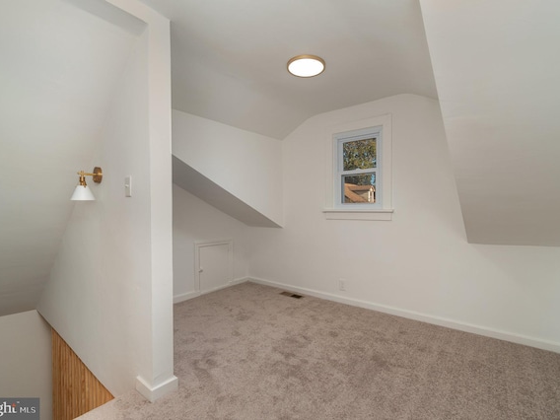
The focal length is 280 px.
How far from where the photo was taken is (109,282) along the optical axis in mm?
2006

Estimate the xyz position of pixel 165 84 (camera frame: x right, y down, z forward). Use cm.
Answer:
(-67, -74, 168)

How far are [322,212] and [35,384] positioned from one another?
4.03 metres

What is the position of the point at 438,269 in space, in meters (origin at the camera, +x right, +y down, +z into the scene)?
(1.45, 0.55, 2.57)

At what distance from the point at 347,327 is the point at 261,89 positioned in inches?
90.0

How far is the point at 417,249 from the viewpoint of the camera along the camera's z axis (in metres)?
2.67

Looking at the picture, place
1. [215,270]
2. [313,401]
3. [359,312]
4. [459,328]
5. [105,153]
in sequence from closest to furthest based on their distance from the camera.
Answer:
1. [313,401]
2. [105,153]
3. [459,328]
4. [359,312]
5. [215,270]

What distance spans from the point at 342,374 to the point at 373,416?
1.22 feet

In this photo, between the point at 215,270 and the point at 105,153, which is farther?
the point at 215,270

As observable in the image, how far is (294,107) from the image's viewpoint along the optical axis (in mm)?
3053

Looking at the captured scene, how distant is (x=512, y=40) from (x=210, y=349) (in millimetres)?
2566

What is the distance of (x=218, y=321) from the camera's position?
2.76m

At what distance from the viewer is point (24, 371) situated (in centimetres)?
346

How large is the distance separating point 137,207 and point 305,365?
1.52 metres

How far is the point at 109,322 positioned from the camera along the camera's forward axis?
2.04 metres

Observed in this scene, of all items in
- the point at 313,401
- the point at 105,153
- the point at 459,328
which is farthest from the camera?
the point at 459,328

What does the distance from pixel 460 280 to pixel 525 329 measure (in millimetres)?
549

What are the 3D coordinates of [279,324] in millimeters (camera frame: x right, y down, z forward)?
(-2, 1070, 2646)

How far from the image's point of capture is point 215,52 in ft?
6.50

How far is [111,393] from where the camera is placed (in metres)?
2.08

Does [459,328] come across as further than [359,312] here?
No

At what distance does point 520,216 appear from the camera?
6.30 feet
